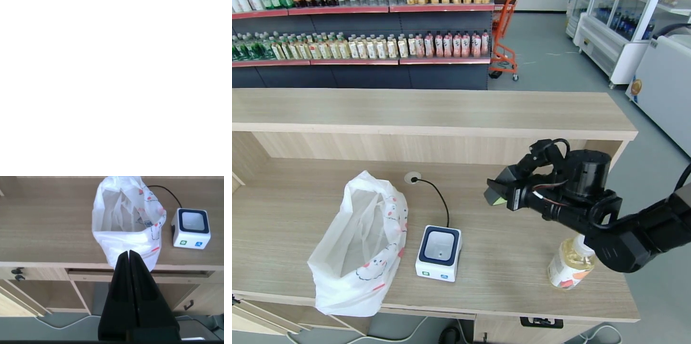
The spot at (12,257) appears at a camera distance of 464 mm.
The camera's distance to the drawer fronts @ (33,276) comes out to 550 mm.
In camera coordinates, the spot at (79,257) has a depth of 464 mm.
The spot at (167,269) sits 465 mm from the camera.
The spot at (49,298) sits 1008 mm from the camera.
The z-distance from the camera to the spot at (104,254) is 470 mm.
The distance from the camera to the spot at (180,262) is 452 mm.
The camera sees the spot at (8,283) at a depth of 651 mm.
